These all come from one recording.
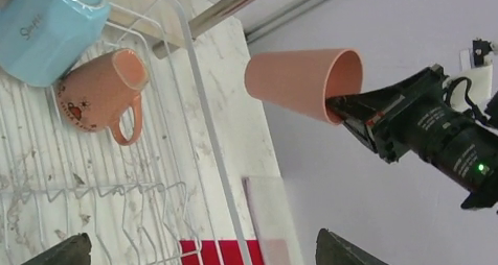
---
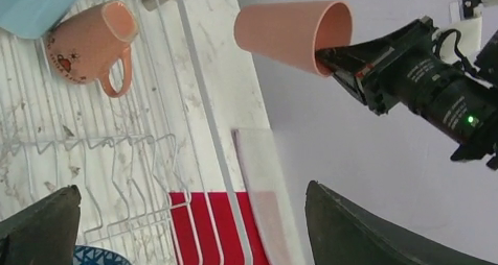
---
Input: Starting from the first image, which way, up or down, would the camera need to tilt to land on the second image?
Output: down
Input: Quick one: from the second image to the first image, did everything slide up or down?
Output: down
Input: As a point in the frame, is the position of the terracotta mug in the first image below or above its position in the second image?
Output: below
